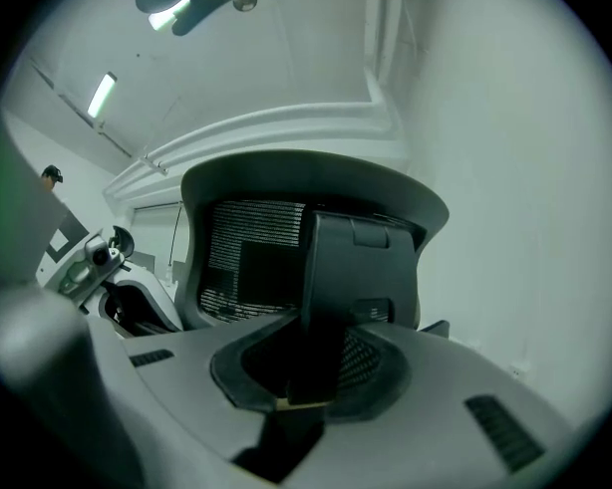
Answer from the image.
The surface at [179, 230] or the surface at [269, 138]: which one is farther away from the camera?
The surface at [179, 230]
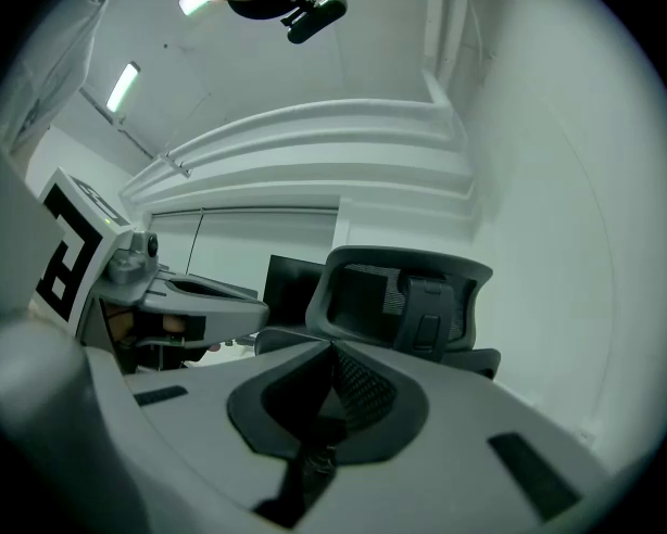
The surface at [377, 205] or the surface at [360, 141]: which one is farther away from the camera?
The surface at [377, 205]
